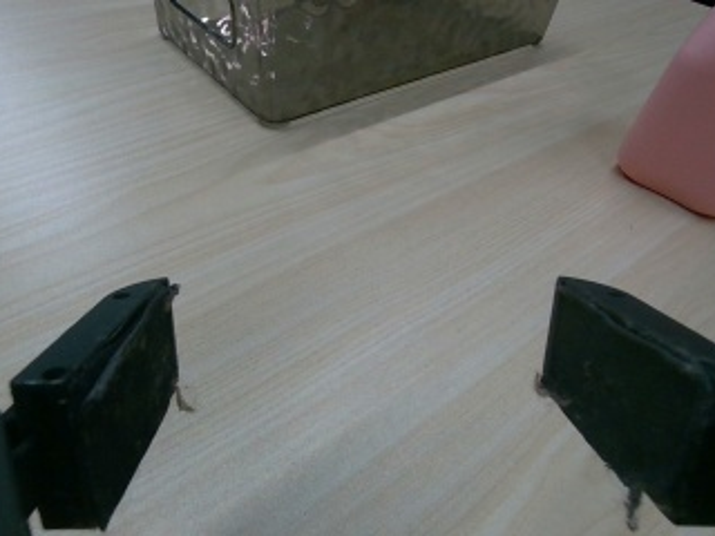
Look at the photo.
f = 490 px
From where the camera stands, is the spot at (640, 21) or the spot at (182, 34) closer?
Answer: the spot at (182, 34)
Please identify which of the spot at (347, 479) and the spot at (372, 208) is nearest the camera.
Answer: the spot at (347, 479)
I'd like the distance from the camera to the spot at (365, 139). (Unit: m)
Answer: roughly 0.273 meters
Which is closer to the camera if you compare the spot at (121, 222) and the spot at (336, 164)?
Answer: the spot at (121, 222)
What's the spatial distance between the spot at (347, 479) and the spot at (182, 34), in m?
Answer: roughly 0.285 meters
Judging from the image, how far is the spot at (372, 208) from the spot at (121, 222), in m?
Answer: roughly 0.114 meters
